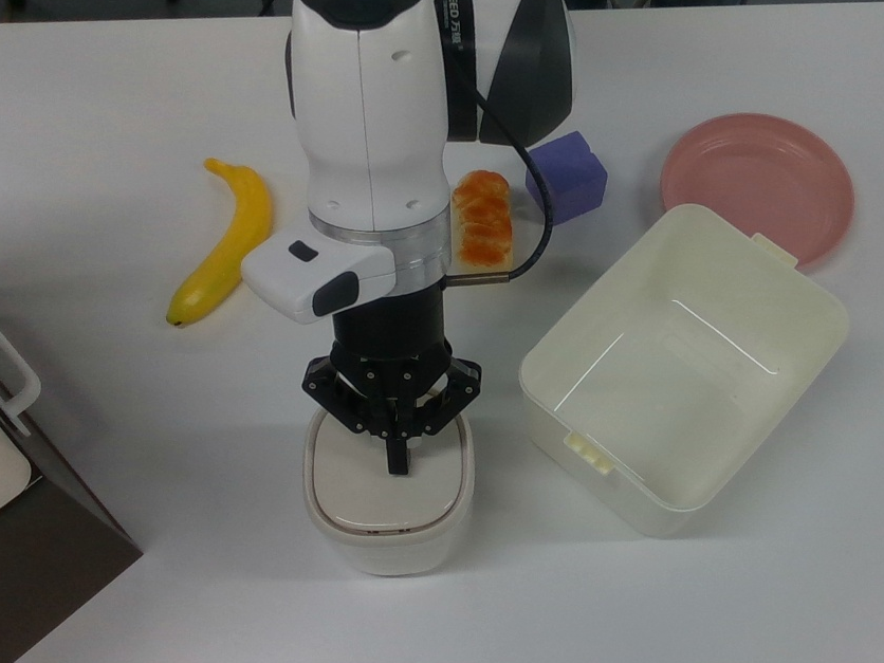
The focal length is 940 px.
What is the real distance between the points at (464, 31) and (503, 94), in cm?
4.5
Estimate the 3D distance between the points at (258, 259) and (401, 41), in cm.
15.9
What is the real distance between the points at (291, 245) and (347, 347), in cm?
8.5
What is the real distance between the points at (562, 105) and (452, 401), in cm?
21.7
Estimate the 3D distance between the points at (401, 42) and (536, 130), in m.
0.14
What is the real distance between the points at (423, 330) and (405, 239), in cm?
7.6
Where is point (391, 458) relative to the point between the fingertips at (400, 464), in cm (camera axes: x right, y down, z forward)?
-0.4, -0.7, -1.9
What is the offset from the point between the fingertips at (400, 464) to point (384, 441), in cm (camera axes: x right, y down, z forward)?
-0.9, -2.0, -2.4
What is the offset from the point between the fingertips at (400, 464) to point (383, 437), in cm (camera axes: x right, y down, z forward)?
-0.8, -2.4, -3.3
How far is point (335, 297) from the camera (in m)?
0.56
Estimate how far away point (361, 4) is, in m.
0.49
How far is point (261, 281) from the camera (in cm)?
55.7
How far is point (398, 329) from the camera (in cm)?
60.5
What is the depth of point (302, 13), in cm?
49.8
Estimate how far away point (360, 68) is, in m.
0.50
